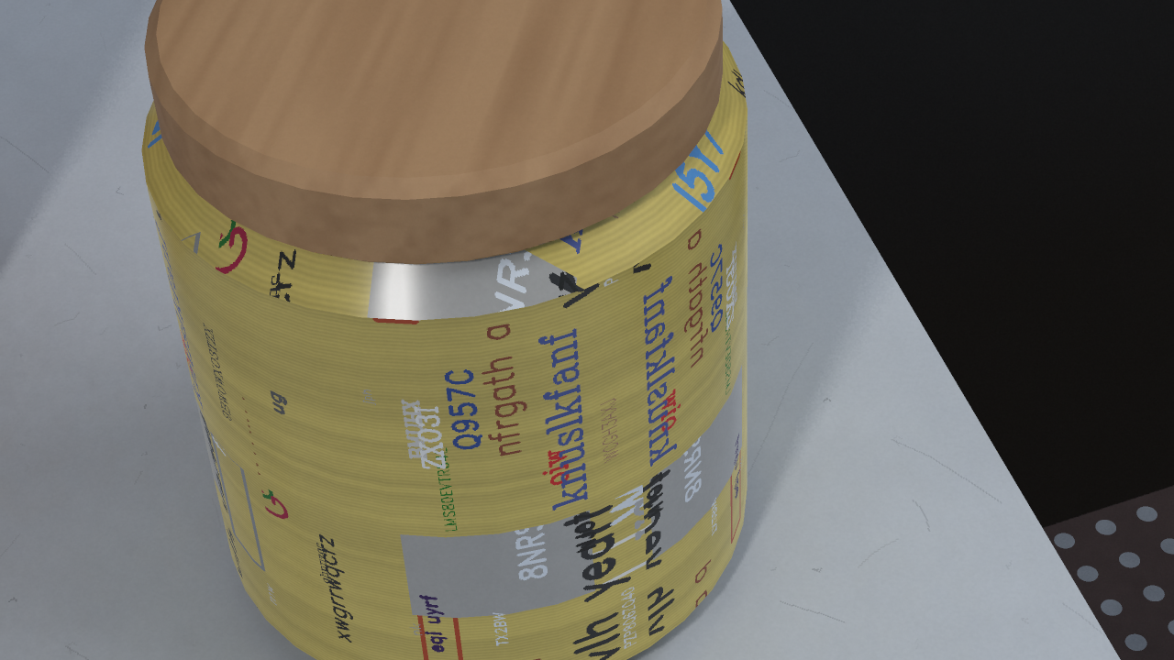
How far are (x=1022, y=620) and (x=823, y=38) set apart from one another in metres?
0.71

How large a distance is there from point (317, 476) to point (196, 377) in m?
0.03

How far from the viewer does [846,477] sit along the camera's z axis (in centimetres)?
40.4

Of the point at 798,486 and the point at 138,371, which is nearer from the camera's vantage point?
the point at 798,486

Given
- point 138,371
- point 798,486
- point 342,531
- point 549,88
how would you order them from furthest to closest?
point 138,371 > point 798,486 > point 342,531 > point 549,88

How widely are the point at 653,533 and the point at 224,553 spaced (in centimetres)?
8.5

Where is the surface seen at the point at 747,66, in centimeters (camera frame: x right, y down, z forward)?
(3.4, -5.6, 49.1)

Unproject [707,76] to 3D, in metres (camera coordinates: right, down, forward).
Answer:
(0.017, -0.035, 0.319)

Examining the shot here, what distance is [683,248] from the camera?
0.32 meters

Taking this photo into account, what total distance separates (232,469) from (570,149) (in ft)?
0.28

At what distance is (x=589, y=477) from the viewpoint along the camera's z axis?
337 mm

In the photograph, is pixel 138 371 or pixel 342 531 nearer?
pixel 342 531

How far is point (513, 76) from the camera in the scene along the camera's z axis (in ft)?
1.03

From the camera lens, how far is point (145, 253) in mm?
456

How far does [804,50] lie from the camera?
42.08 inches

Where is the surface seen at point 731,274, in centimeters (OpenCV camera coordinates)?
(2.1, -0.8, 34.2)

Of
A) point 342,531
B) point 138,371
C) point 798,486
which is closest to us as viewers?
point 342,531

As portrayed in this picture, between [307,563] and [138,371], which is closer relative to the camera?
[307,563]

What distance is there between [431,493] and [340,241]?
0.04m

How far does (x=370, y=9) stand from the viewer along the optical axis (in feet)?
1.07

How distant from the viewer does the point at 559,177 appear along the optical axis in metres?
0.30

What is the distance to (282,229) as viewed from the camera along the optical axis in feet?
1.02

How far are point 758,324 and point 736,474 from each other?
0.06 meters
